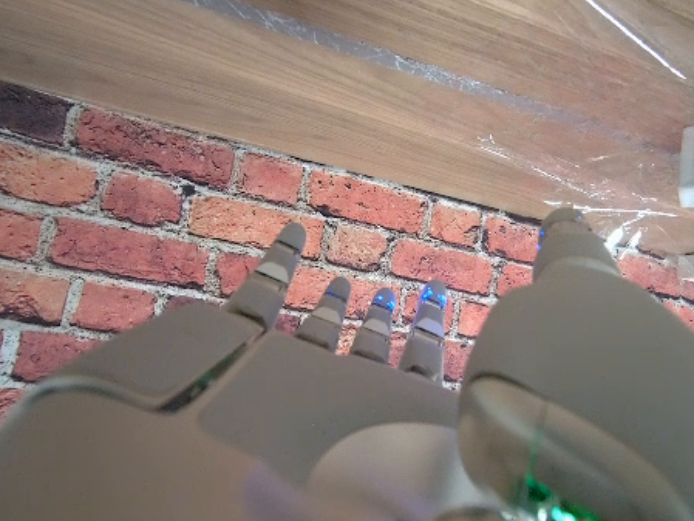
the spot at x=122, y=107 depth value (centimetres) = 49.1
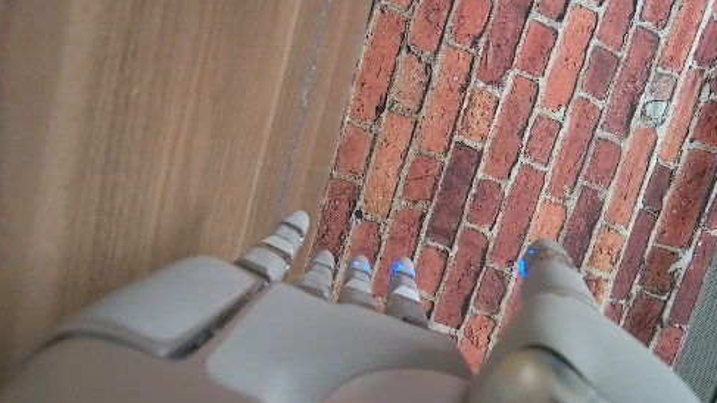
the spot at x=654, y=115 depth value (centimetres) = 60.7
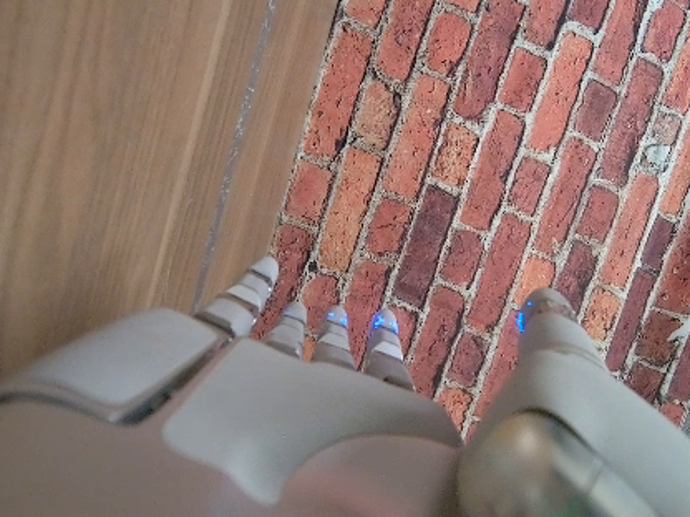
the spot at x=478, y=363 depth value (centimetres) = 63.1
